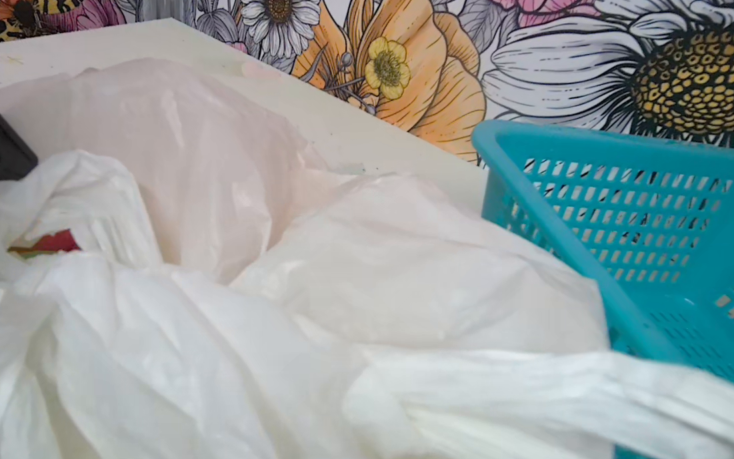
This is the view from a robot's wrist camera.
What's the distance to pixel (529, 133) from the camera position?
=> Estimated at 0.292 meters.
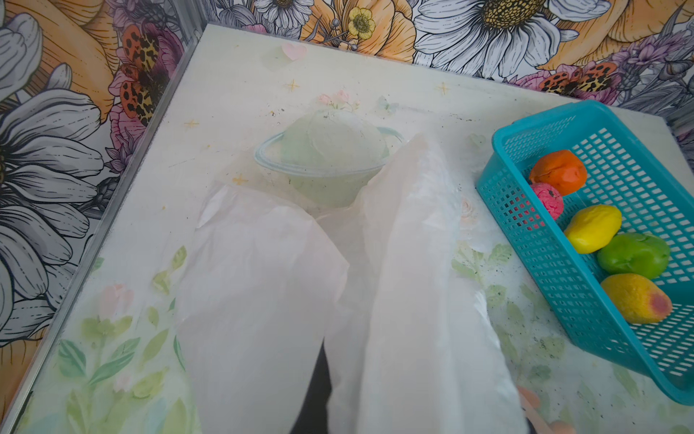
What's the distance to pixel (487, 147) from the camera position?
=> Estimated at 0.492 meters.
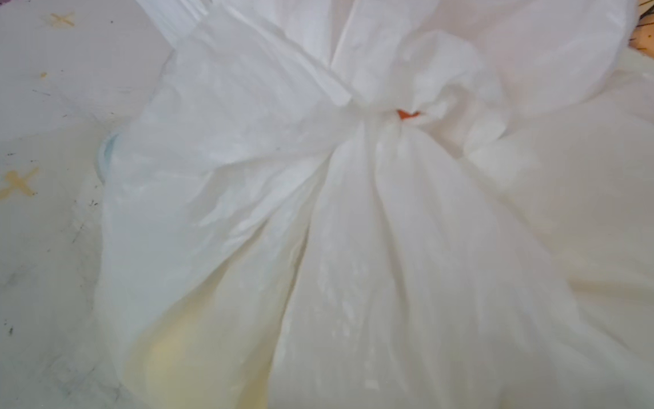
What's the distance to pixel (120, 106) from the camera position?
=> Estimated at 0.265 meters.
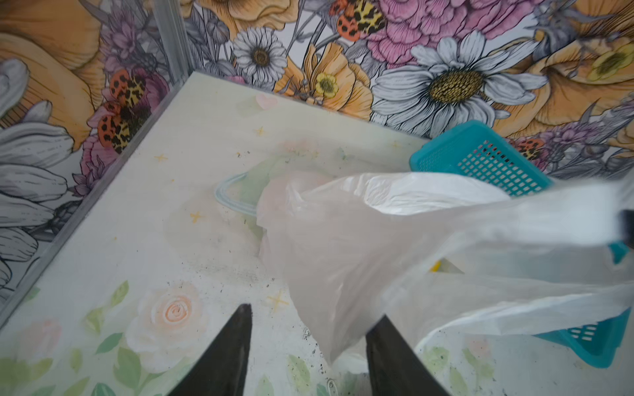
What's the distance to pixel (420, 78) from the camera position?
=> Estimated at 0.498 meters.
